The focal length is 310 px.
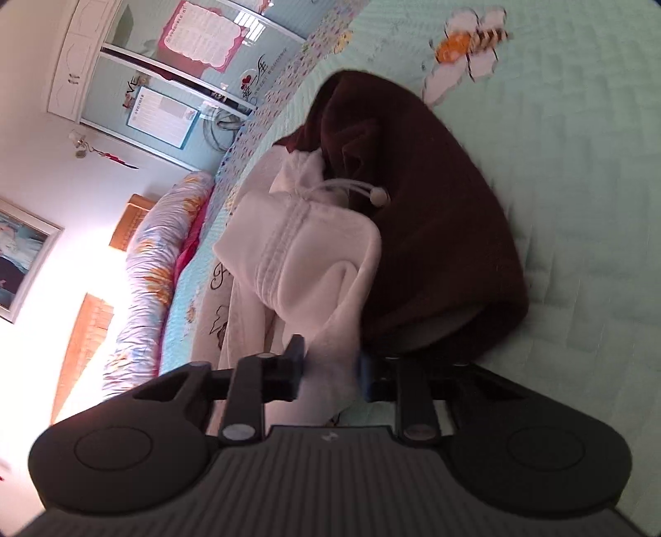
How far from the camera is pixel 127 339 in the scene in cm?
95.2

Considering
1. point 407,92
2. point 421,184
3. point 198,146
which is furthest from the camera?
point 198,146

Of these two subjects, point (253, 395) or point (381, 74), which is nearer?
point (253, 395)

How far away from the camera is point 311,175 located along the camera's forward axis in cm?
26.9

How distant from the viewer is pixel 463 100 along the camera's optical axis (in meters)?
0.19

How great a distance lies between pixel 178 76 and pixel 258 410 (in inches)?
105.58

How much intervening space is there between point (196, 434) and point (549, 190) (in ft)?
0.55

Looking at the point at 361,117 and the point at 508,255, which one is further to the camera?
the point at 361,117

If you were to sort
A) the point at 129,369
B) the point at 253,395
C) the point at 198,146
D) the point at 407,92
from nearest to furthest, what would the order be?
1. the point at 253,395
2. the point at 407,92
3. the point at 129,369
4. the point at 198,146

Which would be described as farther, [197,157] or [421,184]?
[197,157]

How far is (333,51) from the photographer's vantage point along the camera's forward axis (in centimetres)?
63.0

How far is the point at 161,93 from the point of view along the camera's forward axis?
193.9cm

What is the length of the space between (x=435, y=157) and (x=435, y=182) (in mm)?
22

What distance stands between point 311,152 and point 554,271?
9.94 inches

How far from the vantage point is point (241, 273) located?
0.23 m

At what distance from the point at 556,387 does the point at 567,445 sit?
0.07 meters

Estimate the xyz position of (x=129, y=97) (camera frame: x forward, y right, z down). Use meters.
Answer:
(1.880, -1.725, -1.473)

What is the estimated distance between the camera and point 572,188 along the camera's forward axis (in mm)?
108

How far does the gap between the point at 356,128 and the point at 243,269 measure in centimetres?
15.1

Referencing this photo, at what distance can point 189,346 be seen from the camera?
0.74 metres

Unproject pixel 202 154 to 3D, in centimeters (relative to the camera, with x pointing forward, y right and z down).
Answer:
(246.3, -116.5, -104.7)

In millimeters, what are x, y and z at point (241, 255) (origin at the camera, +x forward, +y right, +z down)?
(229, -70, -12)

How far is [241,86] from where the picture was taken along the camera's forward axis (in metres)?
2.05
